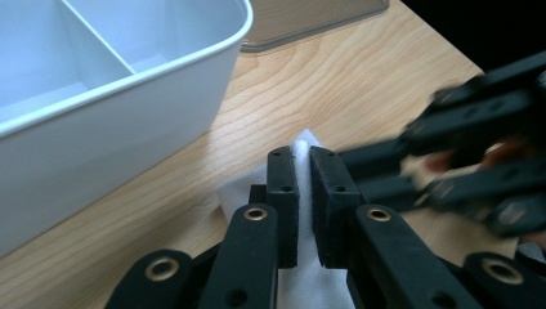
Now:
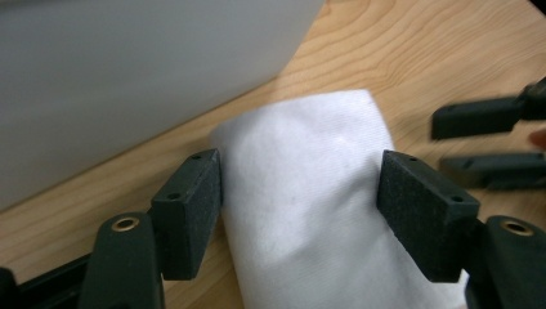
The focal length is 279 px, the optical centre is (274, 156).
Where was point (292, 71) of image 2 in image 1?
[222, 124]
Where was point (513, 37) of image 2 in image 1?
[425, 68]
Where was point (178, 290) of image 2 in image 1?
out of view
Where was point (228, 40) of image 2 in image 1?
[140, 128]
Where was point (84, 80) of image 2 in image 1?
[8, 186]
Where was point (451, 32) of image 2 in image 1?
[370, 70]
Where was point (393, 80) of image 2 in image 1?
[316, 120]
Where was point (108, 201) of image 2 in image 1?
[48, 267]
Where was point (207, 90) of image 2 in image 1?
[134, 161]
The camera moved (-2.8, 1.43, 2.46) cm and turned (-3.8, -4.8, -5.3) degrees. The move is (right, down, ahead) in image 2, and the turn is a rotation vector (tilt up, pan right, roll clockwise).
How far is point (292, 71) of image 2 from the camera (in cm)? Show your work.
Same point in image 1: (222, 124)
Lens distortion: small
Without the rotation = (222, 124) rotated by (3.8, 4.8, 5.3) degrees = (249, 102)
Shift in x = 249 - 292 = -43 px
Pixels from centre = 249 - 274 = -25 px
Depth = (focal length · move right - pixels from centre · move ahead) / shift = (279 · (-2.8) - (-25) · 2.46) / (-43) = (-781.2 - (-61.5)) / (-43) = -719.7 / (-43) = 16.7 cm
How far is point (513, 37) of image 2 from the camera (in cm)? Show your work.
Same point in image 1: (425, 68)
Lens distortion: small
Without the rotation = (425, 68) rotated by (3.8, 4.8, 5.3) degrees = (470, 59)
Shift in x = 470 - 513 = -43 px
Pixels from centre = 470 - 274 = 196 px
Depth = (focal length · move right - pixels from centre · move ahead) / shift = (279 · (-2.8) - 196 · 2.46) / (-43) = (-781.2 - 482.16) / (-43) = -1263.36 / (-43) = 29.4 cm
